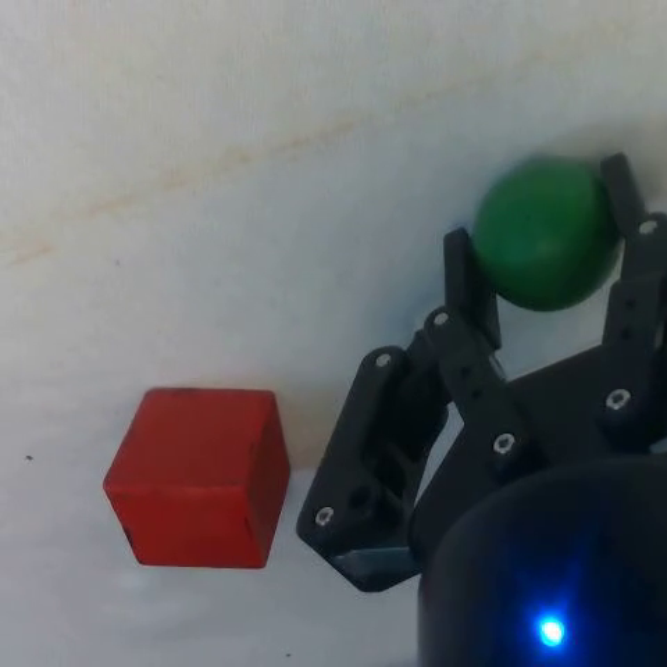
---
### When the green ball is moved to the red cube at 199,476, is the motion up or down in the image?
down

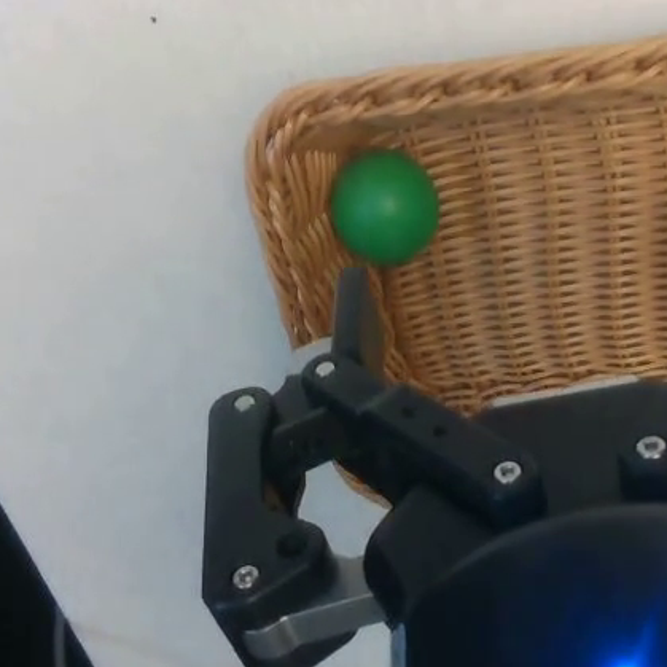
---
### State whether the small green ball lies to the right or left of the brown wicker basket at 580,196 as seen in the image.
left

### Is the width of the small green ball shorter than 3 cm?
No.

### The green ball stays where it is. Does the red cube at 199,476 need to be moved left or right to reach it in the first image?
right

